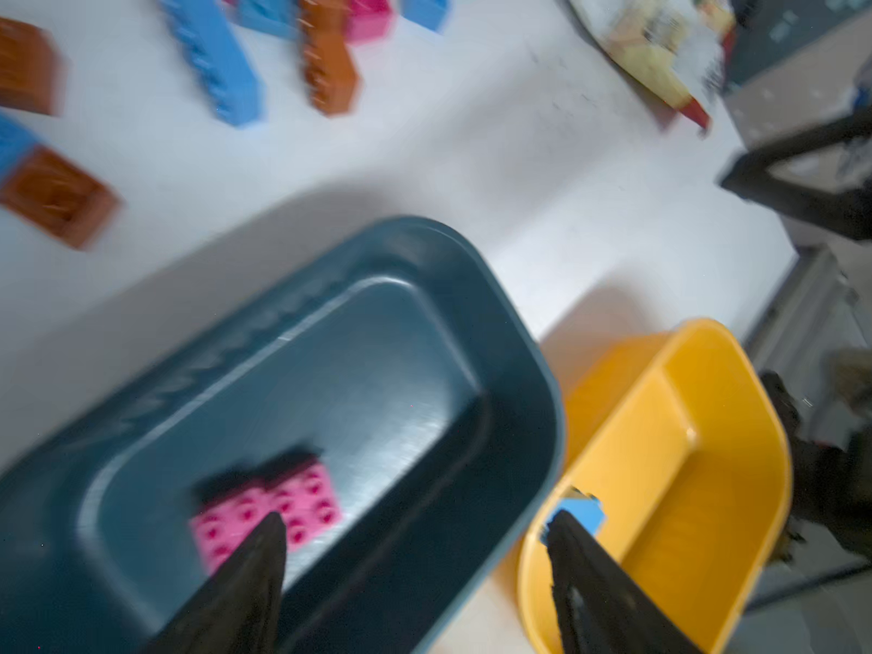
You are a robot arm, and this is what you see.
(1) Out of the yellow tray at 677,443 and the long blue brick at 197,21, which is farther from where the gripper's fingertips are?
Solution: yellow tray
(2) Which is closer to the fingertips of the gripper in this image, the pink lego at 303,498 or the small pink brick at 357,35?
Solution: pink lego
